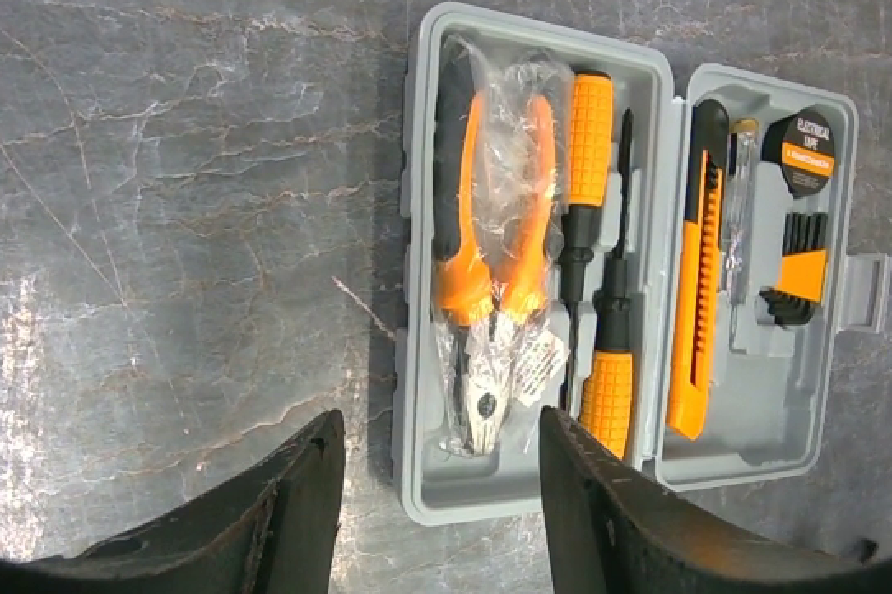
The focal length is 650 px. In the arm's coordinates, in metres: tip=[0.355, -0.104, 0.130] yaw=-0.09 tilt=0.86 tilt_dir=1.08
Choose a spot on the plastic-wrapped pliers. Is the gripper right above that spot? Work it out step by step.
Plastic-wrapped pliers: at (489, 310)
Spot straight below the gripper: (319, 370)
Error right in the picture ~ 0.063 m
Error up in the picture ~ 0.024 m
Picture right, in the arm's axes = (cos(yaw), sin(yaw)) = (cos(-0.09), sin(-0.09)) = (0.996, -0.090)
Picture up, in the arm's axes = (-sin(yaw), cos(yaw)) = (0.090, 0.996)
Move = error right * picture right + error up * picture up = 0.063 * (0.996, -0.090) + 0.024 * (0.090, 0.996) = (0.065, 0.018) m
New position = tip + move = (0.355, -0.104) + (0.065, 0.018) = (0.420, -0.086) m
Length of the move = sqrt(0.065**2 + 0.018**2) = 0.067 m
Lined up (within 0.02 m)? 0.067 >= 0.02, so no
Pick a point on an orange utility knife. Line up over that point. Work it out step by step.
Orange utility knife: at (708, 147)
Spot straight below the gripper: (319, 370)
Error right in the picture ~ 0.176 m
Error up in the picture ~ 0.097 m
Picture right, in the arm's axes = (cos(yaw), sin(yaw)) = (cos(-0.09), sin(-0.09)) = (0.996, -0.090)
Picture up, in the arm's axes = (-sin(yaw), cos(yaw)) = (0.090, 0.996)
Move = error right * picture right + error up * picture up = 0.176 * (0.996, -0.090) + 0.097 * (0.090, 0.996) = (0.184, 0.081) m
New position = tip + move = (0.355, -0.104) + (0.184, 0.081) = (0.539, -0.023) m
Length of the move = sqrt(0.184**2 + 0.081**2) = 0.201 m
Lined up before moving (within 0.02 m)? 0.201 >= 0.02, so no
